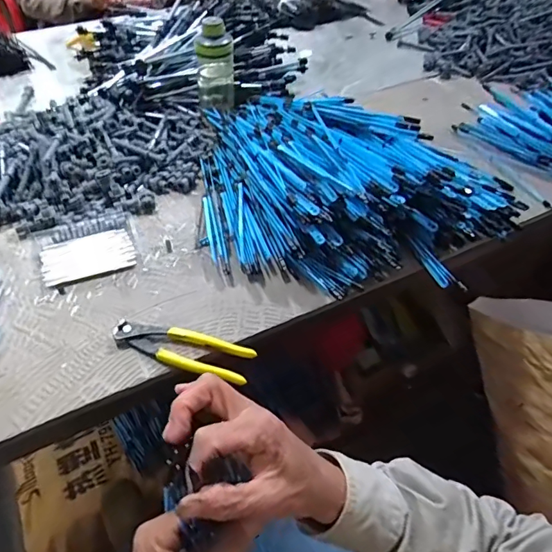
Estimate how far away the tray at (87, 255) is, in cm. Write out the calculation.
Edge pixels: (39, 265), (132, 238)
Real span across the view ≈ 13.8 cm
Span in the image = √((132 - 39)² + (265 - 238)²) = 97 px
Focal length ≈ 460 px
Depth = focal length · real span / span in the image = 460 · 13.8 / 97 = 65.4 cm
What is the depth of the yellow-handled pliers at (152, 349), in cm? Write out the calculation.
Edge pixels: (119, 321), (254, 358)
Real span across the view ≈ 16.2 cm
Span in the image = √((254 - 119)² + (358 - 321)²) = 140 px
Depth = focal length · real span / span in the image = 460 · 16.2 / 140 = 53.2 cm
